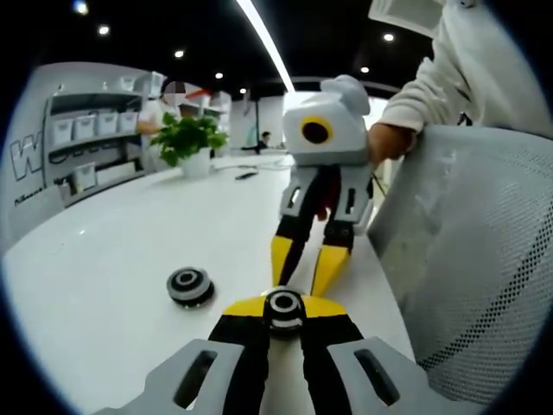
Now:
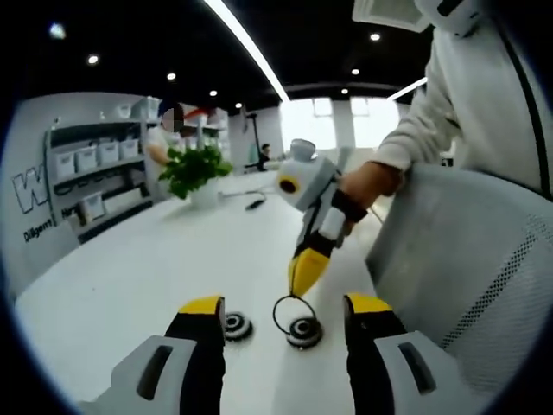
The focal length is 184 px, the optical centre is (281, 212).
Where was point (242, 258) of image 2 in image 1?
[221, 219]
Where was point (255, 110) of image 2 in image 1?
[259, 97]
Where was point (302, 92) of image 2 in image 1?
[309, 85]
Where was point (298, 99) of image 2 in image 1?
[304, 92]
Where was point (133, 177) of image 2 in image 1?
[128, 151]
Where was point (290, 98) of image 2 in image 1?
[296, 90]
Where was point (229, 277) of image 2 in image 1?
[202, 235]
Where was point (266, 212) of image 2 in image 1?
[257, 183]
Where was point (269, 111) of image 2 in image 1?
[273, 99]
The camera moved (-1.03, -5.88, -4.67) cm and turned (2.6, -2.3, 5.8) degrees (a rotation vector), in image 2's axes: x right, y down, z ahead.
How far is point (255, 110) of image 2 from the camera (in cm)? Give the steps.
In image 1: (259, 97)
Lens distortion: too large to triangulate
Depth by eye ≈ 487.8 cm
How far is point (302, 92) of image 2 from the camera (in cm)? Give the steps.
In image 1: (309, 85)
Lens distortion: too large to triangulate
Depth by eye ≈ 444.9 cm
